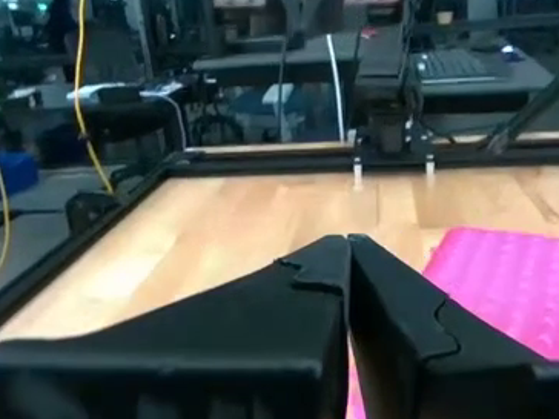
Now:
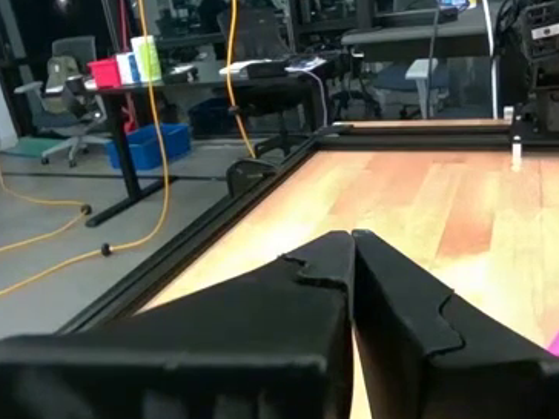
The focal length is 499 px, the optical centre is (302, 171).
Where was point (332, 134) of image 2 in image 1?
[183, 160]
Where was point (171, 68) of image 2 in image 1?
[10, 91]
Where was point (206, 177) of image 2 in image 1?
[56, 210]
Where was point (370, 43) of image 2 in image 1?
[222, 69]
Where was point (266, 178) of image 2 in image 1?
[110, 210]
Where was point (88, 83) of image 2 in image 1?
out of view
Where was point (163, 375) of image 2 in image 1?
on the gripper
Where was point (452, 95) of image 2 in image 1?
[309, 119]
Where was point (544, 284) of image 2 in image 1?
hidden
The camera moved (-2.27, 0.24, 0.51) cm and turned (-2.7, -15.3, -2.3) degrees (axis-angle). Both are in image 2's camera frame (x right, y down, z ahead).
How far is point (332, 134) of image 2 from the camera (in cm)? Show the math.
In image 1: (183, 160)
Lens distortion: small
With the camera's turn undone = (183, 160) rotated by (2.7, 15.3, 2.3) degrees = (319, 135)
Parallax in x = 319 − 332 = -13 px
Pixels from centre = 319 − 302 = 17 px
Depth = (focal length × move right − pixels from centre × move ahead) ÷ parallax = (499 × (-2.27) − 17 × 0.51) ÷ (-13) = (-1132.73 − 8.67) ÷ (-13) = -1141.4 ÷ (-13) = 87.8 cm
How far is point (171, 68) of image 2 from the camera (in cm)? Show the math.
In image 1: (10, 91)
Lens distortion: small
With the camera's turn undone = (10, 91) rotated by (2.7, 15.3, 2.3) degrees = (170, 68)
Parallax in x = 170 − 171 = -1 px, too small to triangulate
Depth ≈ 265.3 cm
